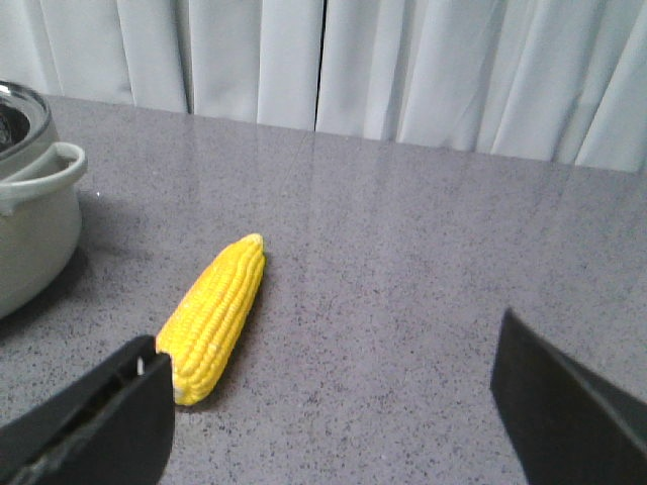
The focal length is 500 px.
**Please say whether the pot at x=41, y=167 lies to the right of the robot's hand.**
nope

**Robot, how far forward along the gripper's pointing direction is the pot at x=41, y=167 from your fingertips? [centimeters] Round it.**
25 cm

